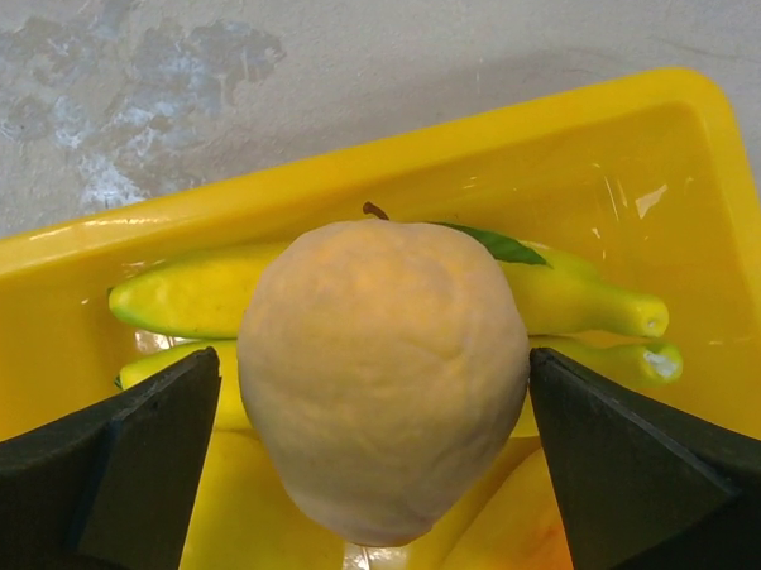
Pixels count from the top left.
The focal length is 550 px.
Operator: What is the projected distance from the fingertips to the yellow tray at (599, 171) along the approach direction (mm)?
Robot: 95 mm
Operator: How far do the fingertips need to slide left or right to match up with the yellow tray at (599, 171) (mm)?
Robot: right 89 mm
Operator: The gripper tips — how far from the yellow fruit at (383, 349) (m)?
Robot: 0.035 m
